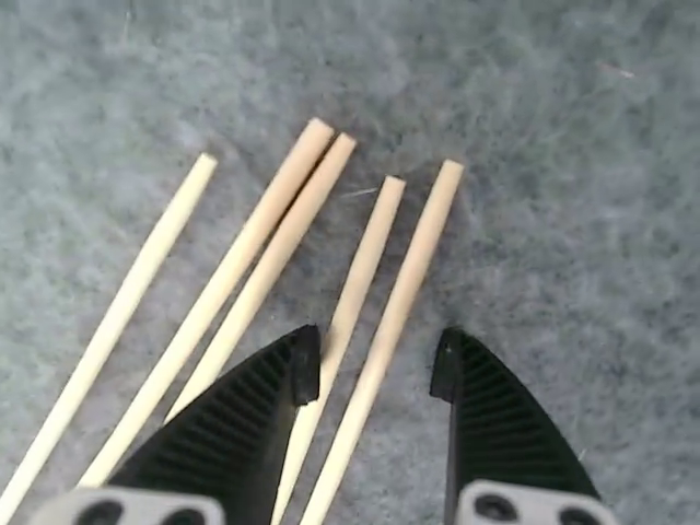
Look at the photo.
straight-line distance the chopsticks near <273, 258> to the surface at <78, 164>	5.4 centimetres
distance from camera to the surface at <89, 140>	12.1 centimetres
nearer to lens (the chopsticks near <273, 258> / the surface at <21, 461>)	the chopsticks near <273, 258>
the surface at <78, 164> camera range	12.4 centimetres
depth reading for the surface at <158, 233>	12.6 centimetres
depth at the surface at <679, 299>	11.9 centimetres
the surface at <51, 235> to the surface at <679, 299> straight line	15.8 centimetres
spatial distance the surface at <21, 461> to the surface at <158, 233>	9.7 centimetres
